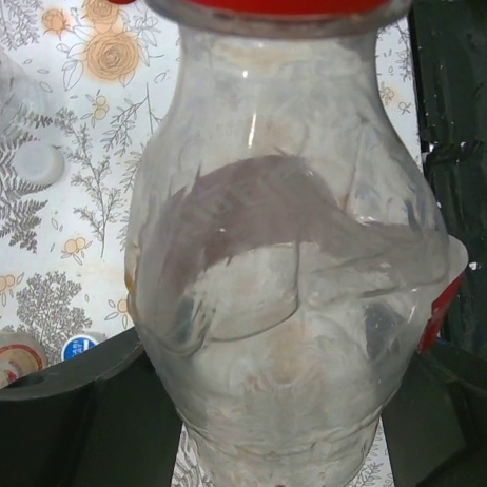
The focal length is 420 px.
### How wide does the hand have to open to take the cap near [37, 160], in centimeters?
approx. 3.6 cm

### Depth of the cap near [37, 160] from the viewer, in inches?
approx. 12.0 in

